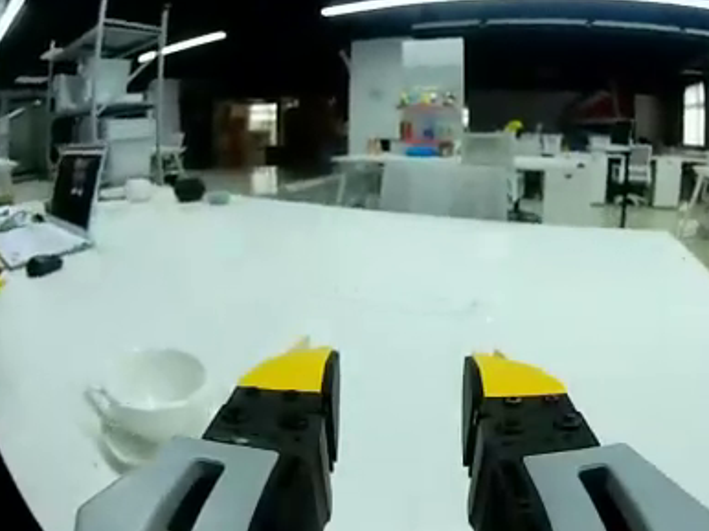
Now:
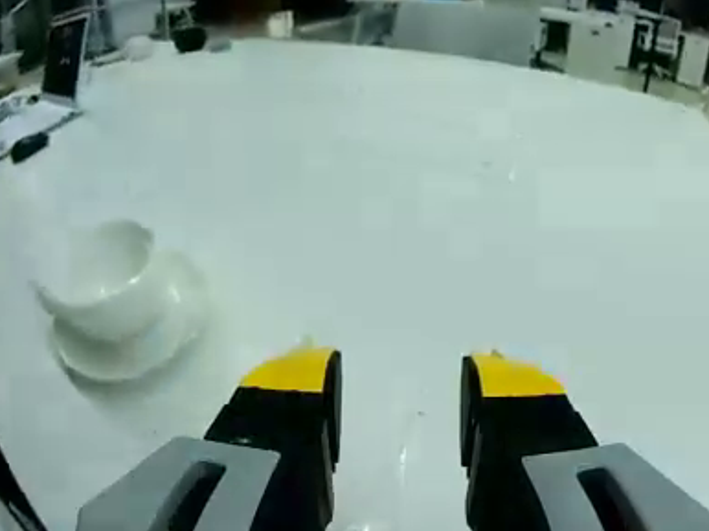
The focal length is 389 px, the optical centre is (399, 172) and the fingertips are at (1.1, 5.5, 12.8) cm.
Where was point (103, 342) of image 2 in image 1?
[153, 444]
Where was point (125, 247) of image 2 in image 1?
[173, 370]
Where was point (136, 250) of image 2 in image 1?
[188, 374]
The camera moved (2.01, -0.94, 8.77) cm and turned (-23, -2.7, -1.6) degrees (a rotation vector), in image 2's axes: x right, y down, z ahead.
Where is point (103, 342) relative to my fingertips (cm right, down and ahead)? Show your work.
Match in image 1: (153, 444)
Lens distortion: too large to triangulate
Depth ≈ 20.1 cm
Right of the camera ≈ -21.6 cm
Down from the camera ≈ 12.4 cm
From the fingertips = (right, down, depth) - fingertips = (-21.6, 12.4, 20.1) - (1.1, 5.5, 12.8) = (-22.7, 6.9, 7.3) cm
Between the fingers? no
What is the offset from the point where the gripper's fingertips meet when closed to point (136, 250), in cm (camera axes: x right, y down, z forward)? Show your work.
Match in image 1: (188, 374)
Lens distortion: significant, but it mostly cancels in the depth
Corrected for the turn = (188, 374) rotated by (23, 2.7, 1.6) degrees = (229, 195)
Disparity in x = 229 - 136 = 93 px
Pixels from centre = 229 - 399 = -170 px
Depth = (focal length × move right - pixels from centre × move ahead) / disparity = (389 × 2.01 - (-170) × 8.77) / 93 = (781.89 - (-1490.9)) / 93 = 2272.79 / 93 = 24.4 cm
Right of the camera ≈ -20.2 cm
Down from the camera ≈ 6.0 cm
From the fingertips = (right, down, depth) - fingertips = (-20.2, 6.0, 24.4) - (1.1, 5.5, 12.8) = (-21.3, 0.5, 11.6) cm
Between the fingers? no
